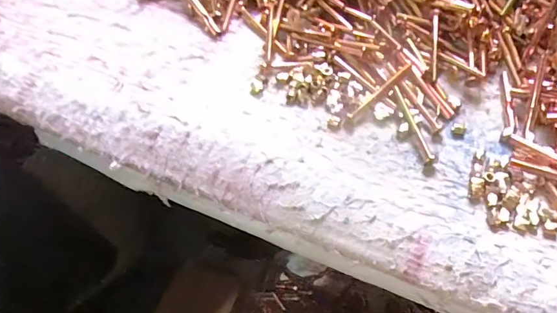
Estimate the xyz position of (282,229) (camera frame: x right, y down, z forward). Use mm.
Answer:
(4, 48, 278)

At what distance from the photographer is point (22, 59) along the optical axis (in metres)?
0.358

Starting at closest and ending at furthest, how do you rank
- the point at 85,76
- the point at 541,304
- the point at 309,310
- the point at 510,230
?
the point at 541,304 < the point at 510,230 < the point at 85,76 < the point at 309,310

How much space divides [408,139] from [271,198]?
111mm

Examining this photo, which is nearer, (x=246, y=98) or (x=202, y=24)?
(x=246, y=98)

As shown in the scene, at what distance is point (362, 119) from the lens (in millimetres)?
315

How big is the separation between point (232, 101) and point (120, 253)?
1.316 ft

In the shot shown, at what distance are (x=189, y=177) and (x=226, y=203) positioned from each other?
3.2 cm

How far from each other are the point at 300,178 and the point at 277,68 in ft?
0.353

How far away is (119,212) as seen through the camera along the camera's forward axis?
618 mm

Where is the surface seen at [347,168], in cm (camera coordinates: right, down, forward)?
(4.9, 0.8, 29.1)

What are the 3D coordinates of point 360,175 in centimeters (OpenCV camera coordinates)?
(5.8, 1.3, 28.8)

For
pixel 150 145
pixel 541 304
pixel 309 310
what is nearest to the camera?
pixel 541 304

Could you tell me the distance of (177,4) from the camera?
0.405 meters

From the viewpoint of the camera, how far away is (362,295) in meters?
0.721

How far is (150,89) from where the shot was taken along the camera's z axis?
338 mm

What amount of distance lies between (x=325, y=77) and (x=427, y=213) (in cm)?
13.5

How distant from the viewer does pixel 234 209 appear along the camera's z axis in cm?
29.0

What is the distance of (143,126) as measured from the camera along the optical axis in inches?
12.56

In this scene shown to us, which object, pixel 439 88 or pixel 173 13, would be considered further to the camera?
pixel 173 13

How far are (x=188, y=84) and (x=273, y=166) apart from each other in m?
0.103

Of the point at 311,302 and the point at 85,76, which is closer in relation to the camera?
the point at 85,76

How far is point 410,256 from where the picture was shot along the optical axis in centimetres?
25.2
